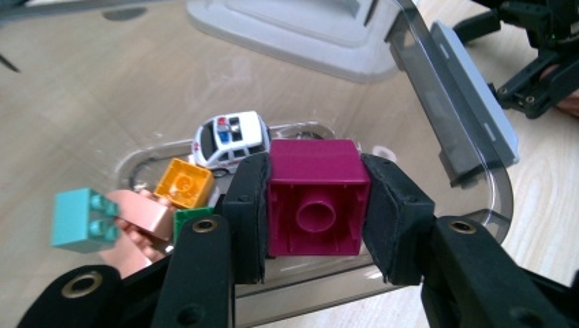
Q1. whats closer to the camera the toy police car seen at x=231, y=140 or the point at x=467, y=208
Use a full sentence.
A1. Between the toy police car seen at x=231, y=140 and the point at x=467, y=208, the one closer to the camera is the point at x=467, y=208.

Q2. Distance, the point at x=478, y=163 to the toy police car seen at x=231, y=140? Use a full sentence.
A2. The toy police car seen at x=231, y=140 lies at a distance from the point at x=478, y=163 of about 15.6cm.

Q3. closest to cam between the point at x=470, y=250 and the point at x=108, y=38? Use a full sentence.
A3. Between the point at x=470, y=250 and the point at x=108, y=38, the one more in the foreground is the point at x=470, y=250.

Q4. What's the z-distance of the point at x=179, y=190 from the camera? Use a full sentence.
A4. Relative to the camera, the point at x=179, y=190 sits at a depth of 21.9cm.

